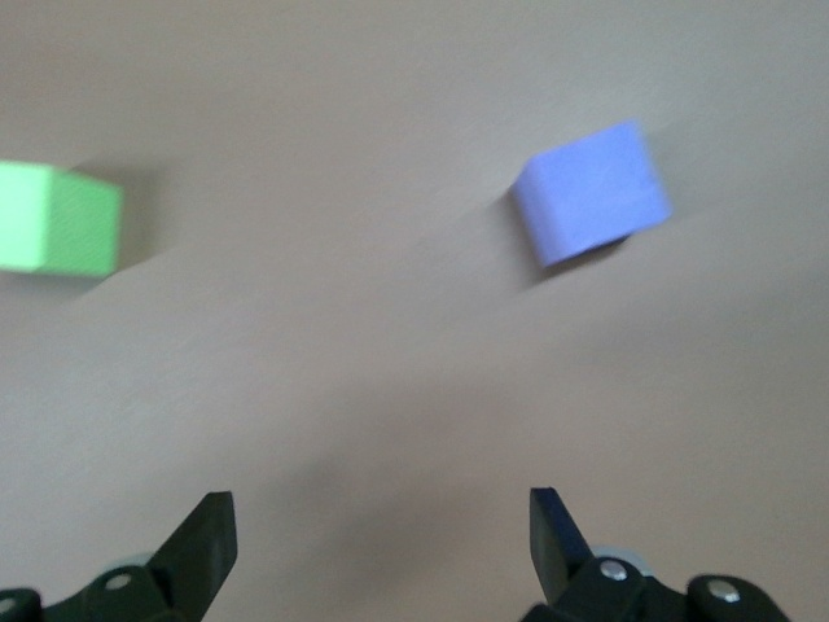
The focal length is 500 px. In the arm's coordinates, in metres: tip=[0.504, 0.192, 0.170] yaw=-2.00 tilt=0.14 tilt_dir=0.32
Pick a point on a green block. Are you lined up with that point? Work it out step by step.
Green block: at (58, 214)
Going straight down, the gripper lands at: (425, 398)
Gap right in the image ≈ -0.222 m
Gap up in the image ≈ 0.123 m
Image right, in the arm's axes = (cos(yaw), sin(yaw)) = (cos(-2.00), sin(-2.00)) = (-0.416, -0.909)
Image up, in the arm's axes = (-sin(yaw), cos(yaw)) = (0.909, -0.416)
Move = gap right · image right + gap up · image up = -0.222 · (-0.416, -0.909) + 0.123 · (0.909, -0.416) = (0.204, 0.151) m
Target = tip + move = (0.504, 0.192) + (0.204, 0.151) = (0.708, 0.343) m
Distance to move = √(0.204² + 0.151²) = 0.254 m
Lined up (within 0.02 m)? 0.254 ≥ 0.02, so no
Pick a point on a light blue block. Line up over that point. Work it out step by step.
Light blue block: at (588, 193)
Going straight down, the gripper lands at: (425, 398)
Gap right in the image ≈ 0.095 m
Gap up in the image ≈ 0.122 m
Image right, in the arm's axes = (cos(yaw), sin(yaw)) = (cos(-2.00), sin(-2.00)) = (-0.416, -0.909)
Image up, in the arm's axes = (-sin(yaw), cos(yaw)) = (0.909, -0.416)
Move = gap right · image right + gap up · image up = 0.095 · (-0.416, -0.909) + 0.122 · (0.909, -0.416) = (0.071, -0.137) m
Target = tip + move = (0.504, 0.192) + (0.071, -0.137) = (0.575, 0.055) m
Distance to move = √(0.071² + (-0.137)²) = 0.154 m
Lined up to begin with (within 0.02 m)? 0.154 ≥ 0.02, so no
